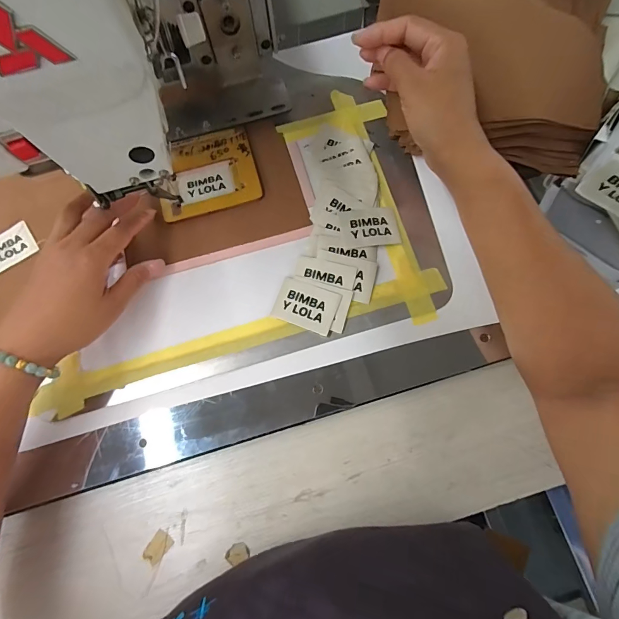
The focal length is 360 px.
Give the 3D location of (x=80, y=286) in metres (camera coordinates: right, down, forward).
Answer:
(-0.184, -0.019, 0.291)

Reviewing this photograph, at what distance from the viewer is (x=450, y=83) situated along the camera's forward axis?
28.4 cm

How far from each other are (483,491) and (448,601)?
13.5 centimetres

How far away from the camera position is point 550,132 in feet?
1.139

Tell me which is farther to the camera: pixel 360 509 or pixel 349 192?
pixel 349 192

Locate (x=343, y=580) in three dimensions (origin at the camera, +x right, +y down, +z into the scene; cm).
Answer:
(2.1, 16.8, 22.5)

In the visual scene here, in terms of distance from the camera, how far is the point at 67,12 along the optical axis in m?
0.173

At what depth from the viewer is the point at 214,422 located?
32.3 centimetres

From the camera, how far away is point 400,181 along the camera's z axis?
0.382m

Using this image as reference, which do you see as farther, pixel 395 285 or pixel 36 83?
pixel 395 285

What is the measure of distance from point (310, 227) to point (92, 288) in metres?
0.203

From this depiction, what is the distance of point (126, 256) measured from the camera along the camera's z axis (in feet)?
1.204

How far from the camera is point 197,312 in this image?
0.349 meters

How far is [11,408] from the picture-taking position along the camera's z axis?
0.875 ft

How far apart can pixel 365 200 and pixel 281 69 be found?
7.33 inches

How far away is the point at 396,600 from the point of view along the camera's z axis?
0.676 ft

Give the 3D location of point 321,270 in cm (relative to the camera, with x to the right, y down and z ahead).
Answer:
(1.1, -3.8, 35.0)

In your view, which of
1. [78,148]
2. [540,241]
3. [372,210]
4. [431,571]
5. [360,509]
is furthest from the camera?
[372,210]

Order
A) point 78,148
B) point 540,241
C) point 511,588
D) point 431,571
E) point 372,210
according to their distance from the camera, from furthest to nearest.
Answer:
point 372,210, point 540,241, point 78,148, point 431,571, point 511,588

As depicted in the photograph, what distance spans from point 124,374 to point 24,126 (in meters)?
0.207

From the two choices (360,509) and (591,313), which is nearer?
(591,313)

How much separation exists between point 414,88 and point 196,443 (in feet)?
1.141

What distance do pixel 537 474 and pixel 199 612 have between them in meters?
0.284
